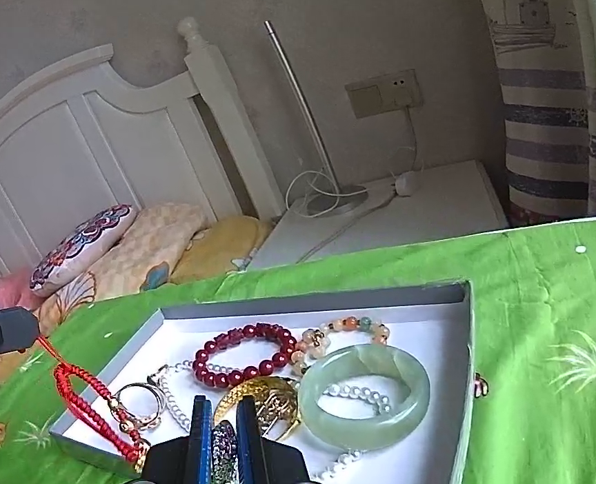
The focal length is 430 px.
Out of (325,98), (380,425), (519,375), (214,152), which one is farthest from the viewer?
(214,152)

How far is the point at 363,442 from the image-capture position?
203mm

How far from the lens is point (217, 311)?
37.5 centimetres

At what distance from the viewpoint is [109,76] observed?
1.079 m

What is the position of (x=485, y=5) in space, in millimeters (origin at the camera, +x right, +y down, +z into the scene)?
(346, -422, 613)

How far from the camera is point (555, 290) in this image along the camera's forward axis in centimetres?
27.7

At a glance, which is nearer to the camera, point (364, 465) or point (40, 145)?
point (364, 465)

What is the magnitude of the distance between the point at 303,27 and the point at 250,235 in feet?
1.772

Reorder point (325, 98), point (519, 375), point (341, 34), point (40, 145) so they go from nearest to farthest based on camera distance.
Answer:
point (519, 375) < point (341, 34) < point (325, 98) < point (40, 145)

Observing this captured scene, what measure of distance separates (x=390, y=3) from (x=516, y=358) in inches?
35.19

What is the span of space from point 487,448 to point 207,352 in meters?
0.232

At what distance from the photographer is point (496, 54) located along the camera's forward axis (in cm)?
64.4

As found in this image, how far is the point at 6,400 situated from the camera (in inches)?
15.48

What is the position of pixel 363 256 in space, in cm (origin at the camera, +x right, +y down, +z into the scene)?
(6.5, 1.4, 42.1)

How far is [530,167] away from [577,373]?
538 millimetres

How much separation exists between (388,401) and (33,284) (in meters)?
1.107

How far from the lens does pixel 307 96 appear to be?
103.1cm

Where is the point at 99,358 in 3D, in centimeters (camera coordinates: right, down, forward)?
(-21.3, 12.3, 41.2)

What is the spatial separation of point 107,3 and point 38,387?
1.090 m

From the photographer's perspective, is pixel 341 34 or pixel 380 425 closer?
pixel 380 425

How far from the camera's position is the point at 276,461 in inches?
3.33

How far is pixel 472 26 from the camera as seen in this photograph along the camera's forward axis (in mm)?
839

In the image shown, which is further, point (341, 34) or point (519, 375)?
point (341, 34)
